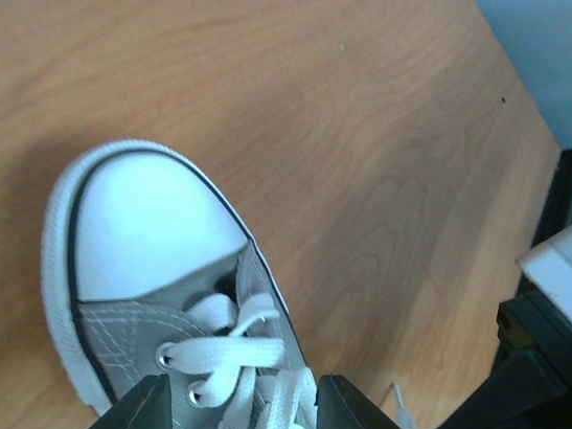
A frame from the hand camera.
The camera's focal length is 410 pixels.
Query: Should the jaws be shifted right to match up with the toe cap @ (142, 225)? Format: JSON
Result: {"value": false}
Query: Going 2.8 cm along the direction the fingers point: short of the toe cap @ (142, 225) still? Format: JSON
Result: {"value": true}
